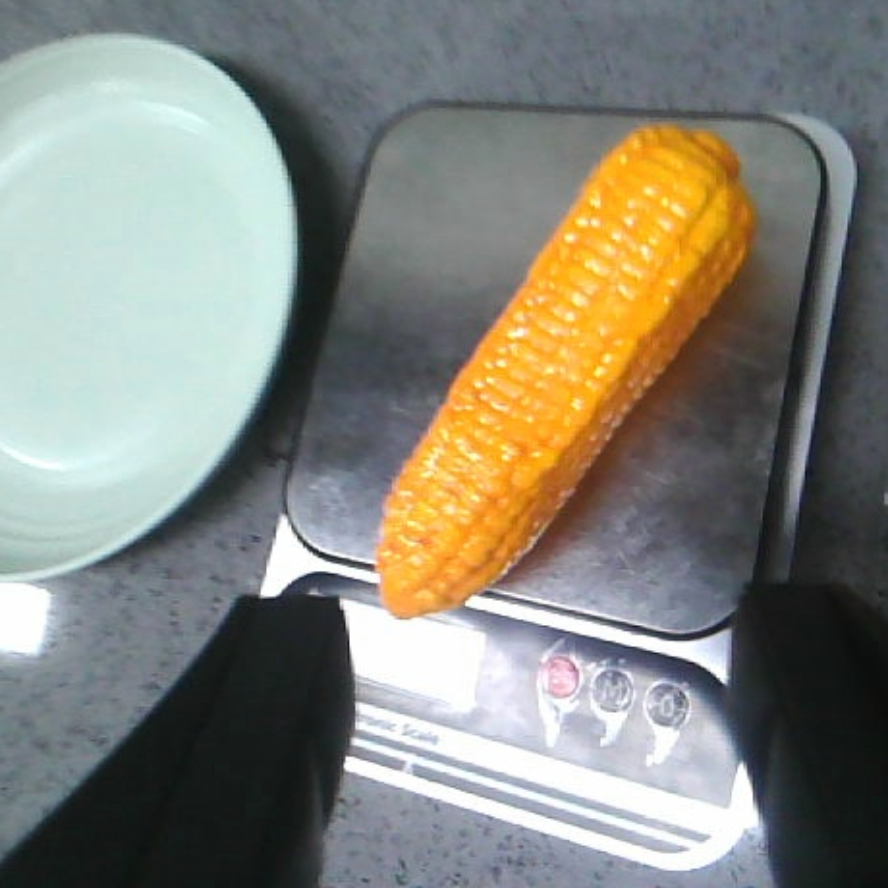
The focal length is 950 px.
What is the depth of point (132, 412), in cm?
34.0
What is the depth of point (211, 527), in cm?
32.5
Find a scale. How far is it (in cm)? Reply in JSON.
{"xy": [555, 705], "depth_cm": 25.8}
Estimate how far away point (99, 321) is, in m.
0.35
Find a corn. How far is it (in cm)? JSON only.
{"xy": [653, 236], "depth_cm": 21.6}
